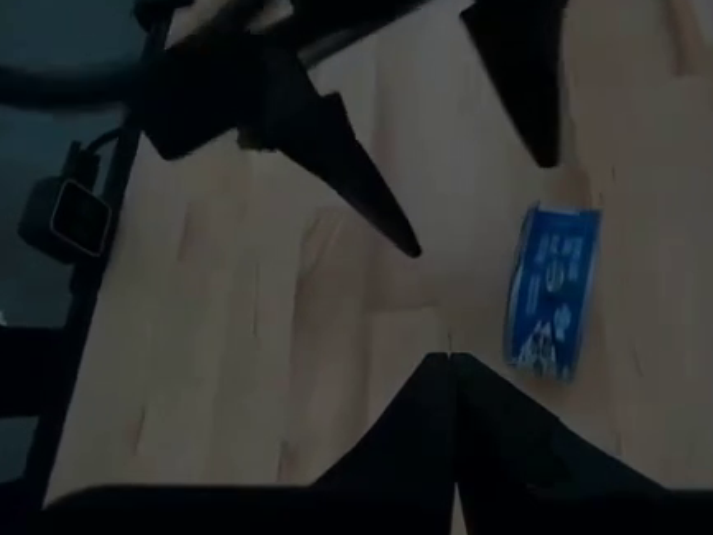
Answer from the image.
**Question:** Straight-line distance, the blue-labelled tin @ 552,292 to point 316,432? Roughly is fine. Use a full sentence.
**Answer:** Measured point to point, the blue-labelled tin @ 552,292 and point 316,432 are 159mm apart.

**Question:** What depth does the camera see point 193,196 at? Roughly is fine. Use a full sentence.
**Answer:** From the look of it, point 193,196 is 409mm from the camera.

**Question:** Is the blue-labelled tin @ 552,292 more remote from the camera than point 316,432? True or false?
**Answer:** False

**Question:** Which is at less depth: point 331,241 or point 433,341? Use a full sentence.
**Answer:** Between point 331,241 and point 433,341, the lens is nearest to point 433,341.

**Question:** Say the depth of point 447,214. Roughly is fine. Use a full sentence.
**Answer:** Point 447,214 sits 347mm from the camera.

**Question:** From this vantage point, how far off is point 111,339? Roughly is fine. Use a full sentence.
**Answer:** Point 111,339 has a depth from the camera of 373mm.

